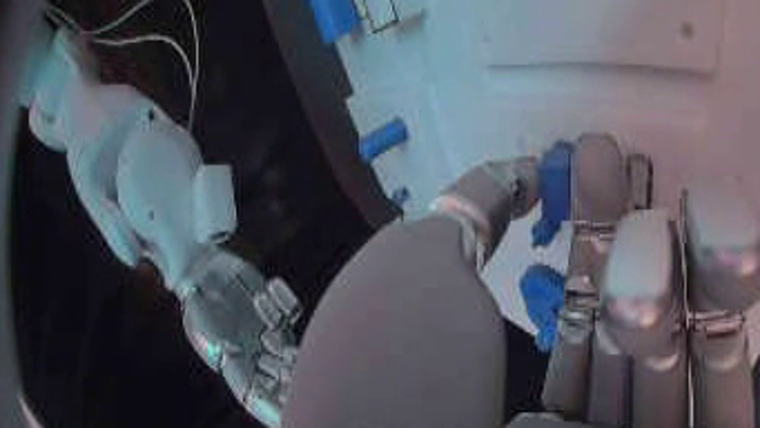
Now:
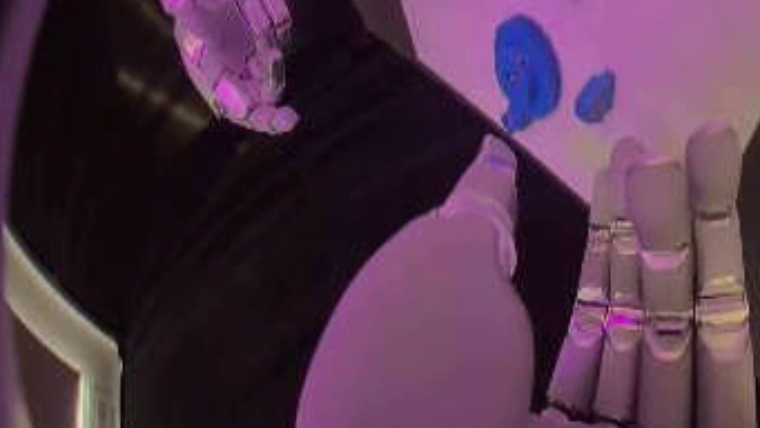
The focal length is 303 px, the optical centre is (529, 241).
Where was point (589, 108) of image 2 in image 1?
hidden
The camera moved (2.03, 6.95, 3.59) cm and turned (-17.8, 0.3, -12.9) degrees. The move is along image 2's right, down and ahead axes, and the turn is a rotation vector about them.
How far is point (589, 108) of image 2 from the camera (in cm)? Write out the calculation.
Match in image 1: hidden, so can't triangulate
Depth ≈ 15.6 cm
